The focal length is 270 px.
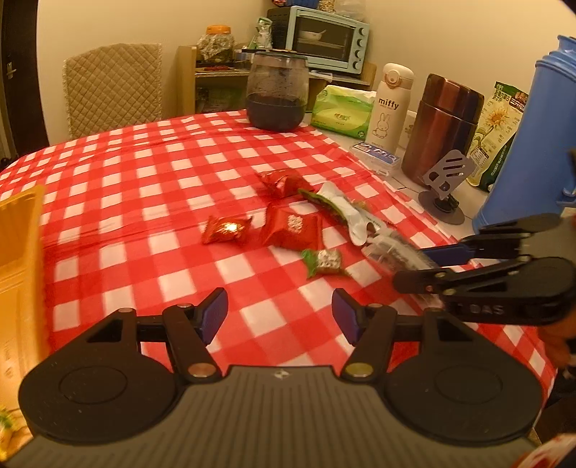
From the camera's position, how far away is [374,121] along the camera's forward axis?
1.525 feet

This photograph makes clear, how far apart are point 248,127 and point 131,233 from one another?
354mm

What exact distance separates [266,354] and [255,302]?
4.7 centimetres

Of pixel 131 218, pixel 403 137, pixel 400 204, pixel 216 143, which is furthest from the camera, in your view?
pixel 403 137

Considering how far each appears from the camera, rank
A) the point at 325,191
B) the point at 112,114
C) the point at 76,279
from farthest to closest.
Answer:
1. the point at 112,114
2. the point at 325,191
3. the point at 76,279

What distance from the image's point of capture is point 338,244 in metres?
0.278

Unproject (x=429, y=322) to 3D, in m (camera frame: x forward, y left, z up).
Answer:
(0.079, -0.052, -0.034)

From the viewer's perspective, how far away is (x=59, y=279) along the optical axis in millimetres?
190

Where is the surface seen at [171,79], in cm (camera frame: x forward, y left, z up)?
(108.6, 52.8, 71.5)

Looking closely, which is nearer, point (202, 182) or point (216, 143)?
point (202, 182)

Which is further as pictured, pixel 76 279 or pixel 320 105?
pixel 320 105

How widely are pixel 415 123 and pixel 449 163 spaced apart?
0.364ft

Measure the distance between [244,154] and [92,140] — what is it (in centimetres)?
33.7

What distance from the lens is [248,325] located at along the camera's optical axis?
195 millimetres

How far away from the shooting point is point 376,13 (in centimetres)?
95.8

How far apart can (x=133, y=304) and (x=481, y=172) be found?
0.634 metres

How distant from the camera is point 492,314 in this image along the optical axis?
10.9 centimetres

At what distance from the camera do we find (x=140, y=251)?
0.234 meters

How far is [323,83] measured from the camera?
108.0cm

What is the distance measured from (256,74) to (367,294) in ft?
1.431

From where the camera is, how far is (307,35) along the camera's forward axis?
0.989 meters

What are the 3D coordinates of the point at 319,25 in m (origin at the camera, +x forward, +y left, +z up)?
(0.964, -0.176, 0.923)

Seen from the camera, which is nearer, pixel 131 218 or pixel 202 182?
pixel 131 218
